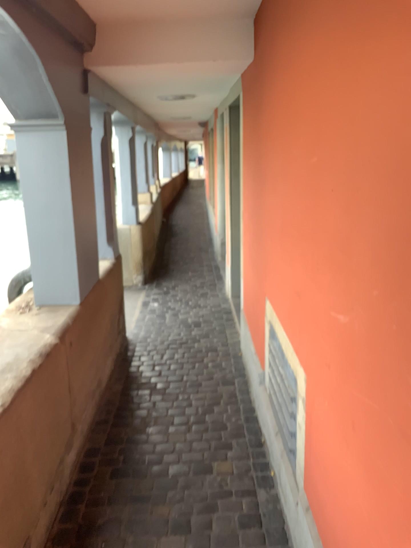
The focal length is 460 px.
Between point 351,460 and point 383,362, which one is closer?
point 383,362

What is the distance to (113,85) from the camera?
10.6 ft

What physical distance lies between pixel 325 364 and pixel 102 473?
1.43 metres

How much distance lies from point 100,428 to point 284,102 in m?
2.00

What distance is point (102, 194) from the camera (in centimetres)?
339

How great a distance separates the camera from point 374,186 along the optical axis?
3.02 feet

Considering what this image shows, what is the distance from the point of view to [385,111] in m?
0.86

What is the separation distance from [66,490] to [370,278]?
1.82 meters

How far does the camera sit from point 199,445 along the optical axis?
2.44 meters

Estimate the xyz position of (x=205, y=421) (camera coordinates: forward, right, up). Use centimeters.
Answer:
(266, 1, -89)

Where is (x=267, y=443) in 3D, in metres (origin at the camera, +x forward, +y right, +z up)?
(2.33, 0.32, -0.89)

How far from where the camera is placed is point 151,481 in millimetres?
2176

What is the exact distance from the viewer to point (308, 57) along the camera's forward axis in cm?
144

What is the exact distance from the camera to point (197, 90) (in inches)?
151

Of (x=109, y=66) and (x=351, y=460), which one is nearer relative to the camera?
(x=351, y=460)

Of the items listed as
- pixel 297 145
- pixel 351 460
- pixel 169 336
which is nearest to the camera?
pixel 351 460

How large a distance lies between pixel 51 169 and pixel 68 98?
0.36 metres

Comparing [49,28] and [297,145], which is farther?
[49,28]

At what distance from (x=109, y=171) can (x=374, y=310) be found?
9.31ft

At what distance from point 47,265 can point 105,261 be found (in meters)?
0.93

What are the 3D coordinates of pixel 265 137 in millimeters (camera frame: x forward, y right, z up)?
(2260, 299, 644)

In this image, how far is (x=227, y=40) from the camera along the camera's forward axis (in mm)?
2619

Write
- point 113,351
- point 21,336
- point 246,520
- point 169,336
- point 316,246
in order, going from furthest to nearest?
point 169,336 > point 113,351 > point 21,336 > point 246,520 > point 316,246
